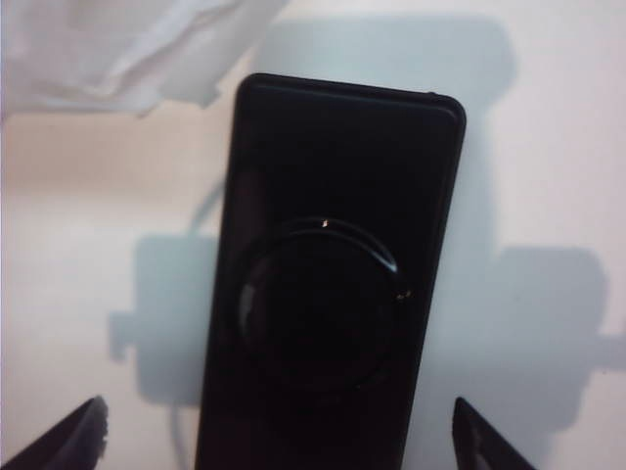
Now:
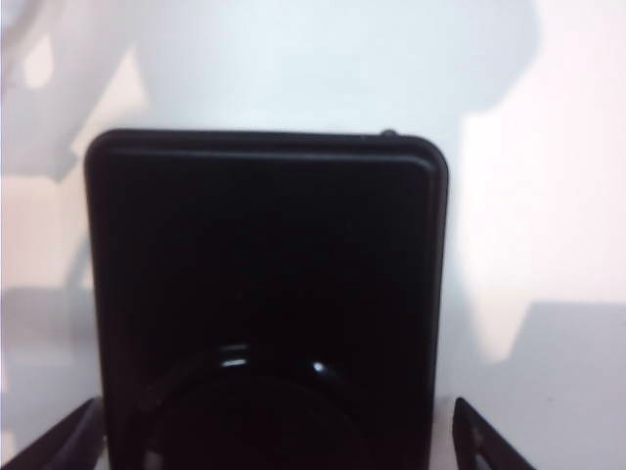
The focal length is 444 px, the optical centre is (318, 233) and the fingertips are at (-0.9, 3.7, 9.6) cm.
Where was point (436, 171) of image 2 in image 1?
[458, 119]
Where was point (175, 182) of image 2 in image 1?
[293, 108]
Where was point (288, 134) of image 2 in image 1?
[368, 84]
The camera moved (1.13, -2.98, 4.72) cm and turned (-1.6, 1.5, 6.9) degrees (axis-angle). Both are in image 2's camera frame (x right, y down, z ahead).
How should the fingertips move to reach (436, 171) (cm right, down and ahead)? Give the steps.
In image 1: (458, 119)
Lens distortion: small
Corrected for the turn = (458, 119) rotated by (1.6, -1.5, -6.9) degrees = (431, 91)
Shift in y = 91 - 171 = -80 px
Pixels from centre = 91 - 233 = -142 px
Depth = (focal length · move down - pixels from centre · move ahead) / shift = (444 · (-2.98) - (-142) · 4.72) / (-80) = (-1323.12 - (-670.24)) / (-80) = -652.88 / (-80) = 8.2 cm
Right of the camera = (x - centre x) · depth / focal length = (436 - 318) · 8.2 / 444 = 2.2 cm
Down from the camera = (y - centre y) · depth / focal length = (171 - 233) · 8.2 / 444 = -1.1 cm
Offset = (right, down, depth) - fingertips = (2.2, -1.1, 8.2) - (-0.9, 3.7, 9.6) = (3.1, -4.8, -1.4) cm
If I closed now, would that point be between the fingertips? no
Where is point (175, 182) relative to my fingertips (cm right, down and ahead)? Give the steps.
In image 1: (293, 108)
Lens distortion: small
Corrected for the turn = (293, 108) rotated by (1.6, -1.5, -6.9) degrees = (265, 99)
Shift in x = 265 - 175 = 90 px
Pixels from centre = 265 - 318 = -53 px
Depth = (focal length · move right - pixels from centre · move ahead) / shift = (444 · 1.13 - (-53) · 4.72) / 90 = (501.72 - (-250.16)) / 90 = 751.88 / 90 = 8.4 cm
Right of the camera = (x - centre x) · depth / focal length = (175 - 318) · 8.4 / 444 = -2.7 cm
Down from the camera = (y - centre y) · depth / focal length = (182 - 233) · 8.4 / 444 = -1.0 cm
Offset = (right, down, depth) - fingertips = (-2.7, -1.0, 8.4) - (-0.9, 3.7, 9.6) = (-1.8, -4.7, -1.2) cm
If I closed now, would that point be between the fingertips? no
